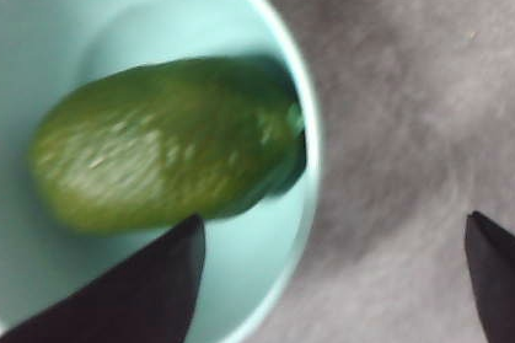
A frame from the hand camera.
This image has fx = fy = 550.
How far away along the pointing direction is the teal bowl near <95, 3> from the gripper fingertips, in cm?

7.1 cm

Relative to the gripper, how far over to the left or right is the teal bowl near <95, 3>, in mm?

Left: 76 mm

